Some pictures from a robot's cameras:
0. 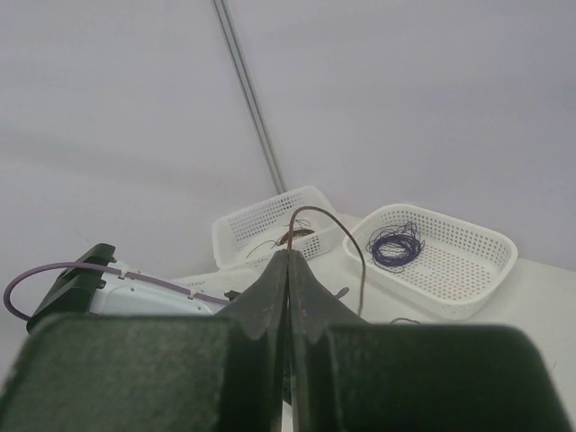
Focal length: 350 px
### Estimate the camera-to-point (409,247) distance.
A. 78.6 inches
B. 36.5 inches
B.

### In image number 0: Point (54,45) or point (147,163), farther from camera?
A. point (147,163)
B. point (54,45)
A.

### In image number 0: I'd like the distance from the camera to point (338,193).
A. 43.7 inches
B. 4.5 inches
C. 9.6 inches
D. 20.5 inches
A.

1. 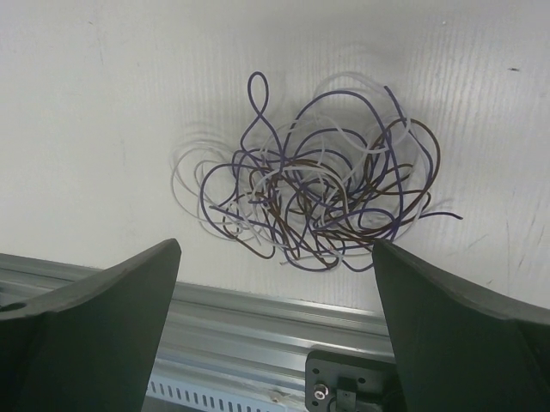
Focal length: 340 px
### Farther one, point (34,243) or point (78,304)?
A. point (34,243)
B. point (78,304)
A.

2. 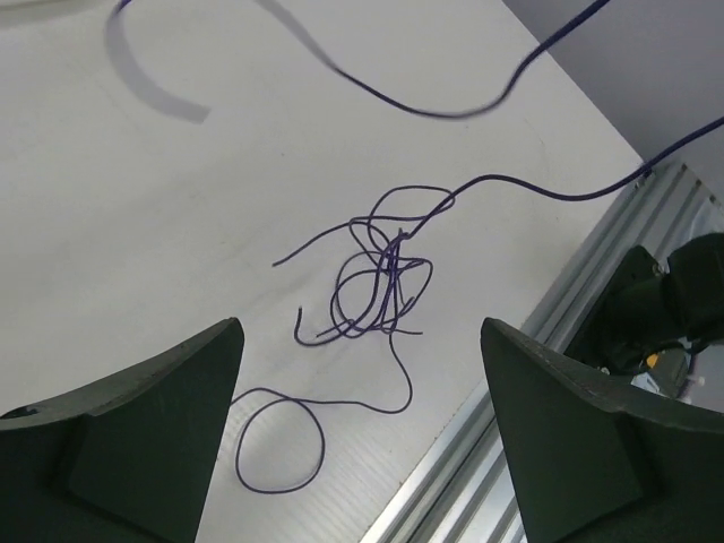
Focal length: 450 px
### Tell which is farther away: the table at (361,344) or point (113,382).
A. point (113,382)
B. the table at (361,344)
B.

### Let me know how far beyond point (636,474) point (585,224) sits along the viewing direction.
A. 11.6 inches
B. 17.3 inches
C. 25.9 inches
B.

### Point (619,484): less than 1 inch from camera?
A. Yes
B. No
B.

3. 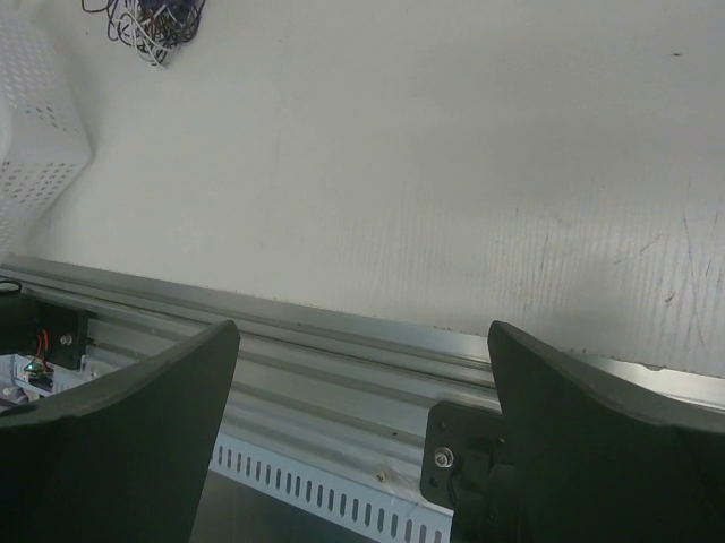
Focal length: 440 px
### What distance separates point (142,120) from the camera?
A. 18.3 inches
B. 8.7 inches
A.

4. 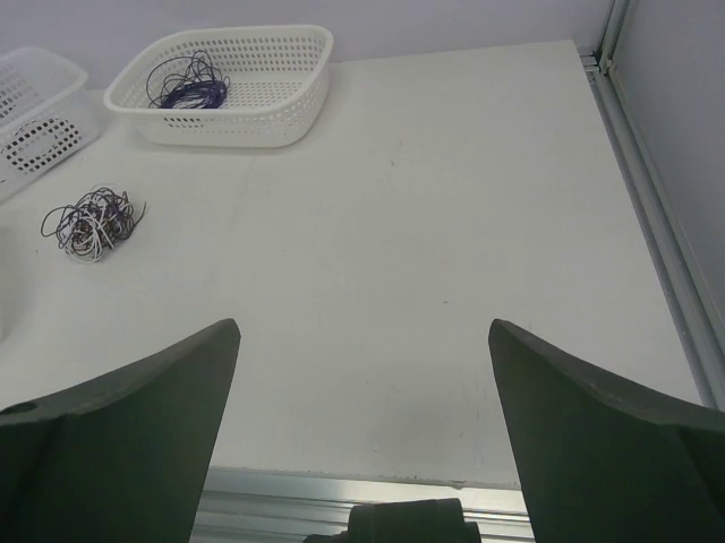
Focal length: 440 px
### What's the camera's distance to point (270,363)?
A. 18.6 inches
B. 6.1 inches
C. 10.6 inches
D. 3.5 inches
A.

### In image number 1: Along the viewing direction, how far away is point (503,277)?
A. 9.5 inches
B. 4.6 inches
A.

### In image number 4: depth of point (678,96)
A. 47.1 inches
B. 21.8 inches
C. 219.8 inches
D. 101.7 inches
B.

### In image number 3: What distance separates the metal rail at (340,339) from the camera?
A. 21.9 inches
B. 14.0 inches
B.

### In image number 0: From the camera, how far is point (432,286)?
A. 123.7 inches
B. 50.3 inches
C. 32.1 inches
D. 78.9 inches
C.

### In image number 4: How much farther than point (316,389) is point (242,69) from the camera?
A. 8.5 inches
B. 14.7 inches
B.

